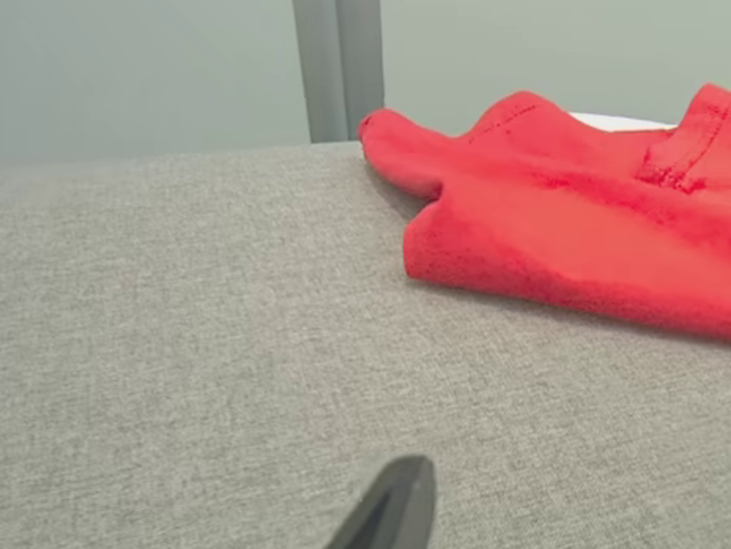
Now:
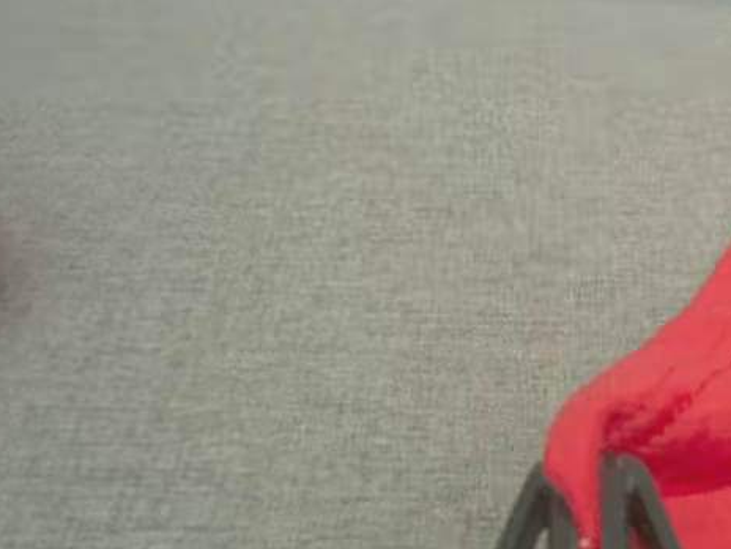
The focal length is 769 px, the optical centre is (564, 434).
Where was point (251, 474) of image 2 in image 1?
out of view
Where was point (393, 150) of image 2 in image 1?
out of view
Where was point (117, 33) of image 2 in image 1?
out of view
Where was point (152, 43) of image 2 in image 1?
out of view
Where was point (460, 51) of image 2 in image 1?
out of view
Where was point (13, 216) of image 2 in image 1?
out of view
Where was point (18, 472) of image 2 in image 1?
out of view
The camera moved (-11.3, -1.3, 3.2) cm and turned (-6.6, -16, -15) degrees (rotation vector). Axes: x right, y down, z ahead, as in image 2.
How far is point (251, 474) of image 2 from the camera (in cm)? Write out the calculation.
Match in image 1: out of view, so can't triangulate
Depth ≈ 14.7 cm
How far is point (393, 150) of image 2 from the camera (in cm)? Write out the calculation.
Match in image 1: out of view, so can't triangulate
Depth ≈ 22.2 cm
